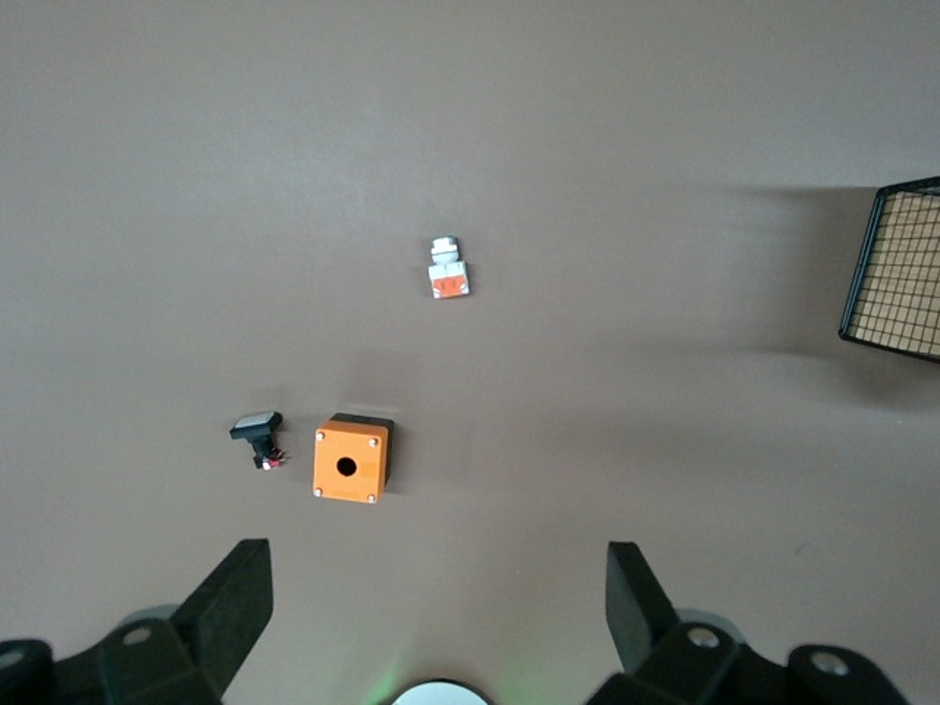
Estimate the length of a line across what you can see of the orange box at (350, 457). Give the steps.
Actual span ≈ 7.8 cm
Endpoints: (315, 454), (388, 461)
Apparent span = √((388 - 315)² + (461 - 454)²) = 73 px
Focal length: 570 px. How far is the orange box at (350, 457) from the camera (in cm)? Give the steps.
Distance = focal length × actual span / apparent span = 570 × 7.8 / 73 = 60.9 cm
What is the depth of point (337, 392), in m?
0.660
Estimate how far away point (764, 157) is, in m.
0.575
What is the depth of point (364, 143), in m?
0.605
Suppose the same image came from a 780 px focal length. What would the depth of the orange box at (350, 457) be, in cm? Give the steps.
Distance = focal length × actual span / apparent span = 780 × 7.8 / 73 = 83.3 cm
